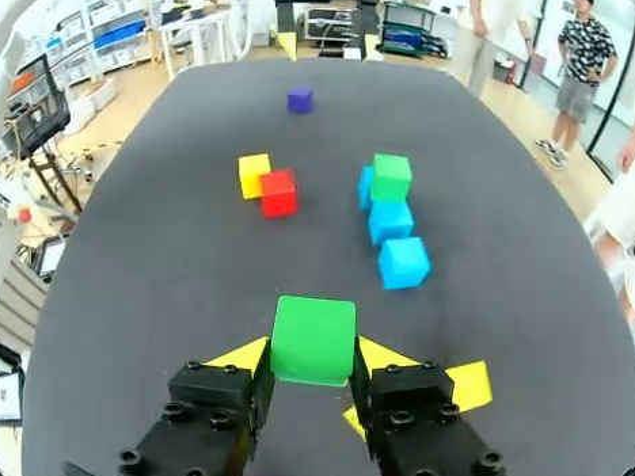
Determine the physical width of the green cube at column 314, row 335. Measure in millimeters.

The estimated width of the green cube at column 314, row 335 is 29 mm.

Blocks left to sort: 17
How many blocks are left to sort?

17 blocks.

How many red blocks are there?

One red block.

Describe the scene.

A black gripper with yellow parts holds a block above a dark table. More colourful blocks are spread over the table, and another gripper's tips show at the far edge. People stand to the right, with shelves and furniture in the bright room behind.

